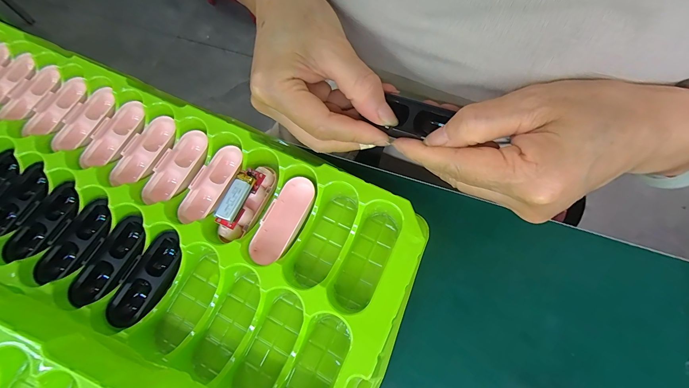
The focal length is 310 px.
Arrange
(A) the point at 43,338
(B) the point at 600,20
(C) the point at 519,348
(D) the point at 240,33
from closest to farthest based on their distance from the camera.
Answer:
(B) the point at 600,20 → (A) the point at 43,338 → (C) the point at 519,348 → (D) the point at 240,33

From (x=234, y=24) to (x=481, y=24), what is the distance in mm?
1467

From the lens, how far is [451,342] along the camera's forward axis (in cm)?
20.0

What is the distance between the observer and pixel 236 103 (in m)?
1.15

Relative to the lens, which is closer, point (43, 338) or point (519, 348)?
point (43, 338)

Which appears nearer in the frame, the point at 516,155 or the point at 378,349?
the point at 516,155

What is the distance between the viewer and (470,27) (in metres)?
0.17

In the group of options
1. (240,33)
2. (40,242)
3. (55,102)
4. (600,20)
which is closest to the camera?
(600,20)

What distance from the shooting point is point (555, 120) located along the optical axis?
0.470 feet

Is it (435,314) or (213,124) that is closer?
(435,314)

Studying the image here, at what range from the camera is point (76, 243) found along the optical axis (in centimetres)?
21.7

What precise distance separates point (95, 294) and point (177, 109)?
13.9 cm

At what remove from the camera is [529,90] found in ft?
0.50

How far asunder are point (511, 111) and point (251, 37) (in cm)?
147.6

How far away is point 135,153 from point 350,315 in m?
0.20

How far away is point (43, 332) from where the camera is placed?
0.542 feet

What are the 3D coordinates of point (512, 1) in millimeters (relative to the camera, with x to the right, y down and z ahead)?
(82, -93, 151)

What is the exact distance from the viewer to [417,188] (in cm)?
23.6

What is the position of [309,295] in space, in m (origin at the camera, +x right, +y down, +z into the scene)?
(-0.021, 0.060, 0.185)

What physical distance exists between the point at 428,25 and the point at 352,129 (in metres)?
0.07

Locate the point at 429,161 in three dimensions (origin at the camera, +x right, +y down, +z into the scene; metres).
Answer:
(0.047, -0.018, 0.174)

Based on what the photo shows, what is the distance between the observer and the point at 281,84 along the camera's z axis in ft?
0.57
